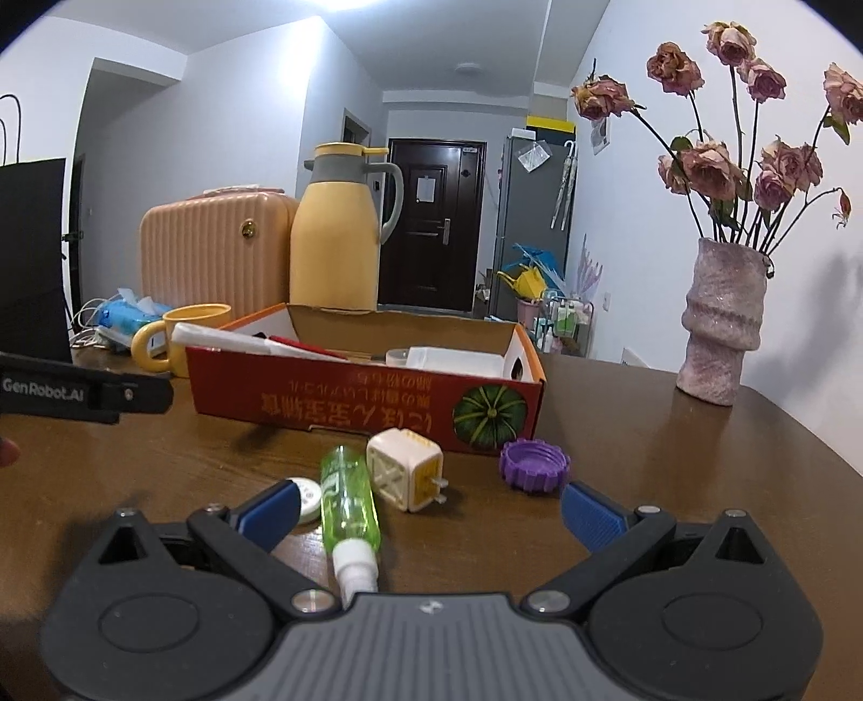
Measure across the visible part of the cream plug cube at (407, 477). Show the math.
Real size ~ 5.7 cm
Opposite edges: (401, 429), (412, 512)
Size in pixels = sqrt((412 - 401)**2 + (512 - 429)**2) = 84 px
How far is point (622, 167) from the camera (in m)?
1.548
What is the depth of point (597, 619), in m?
0.049
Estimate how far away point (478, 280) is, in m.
4.573
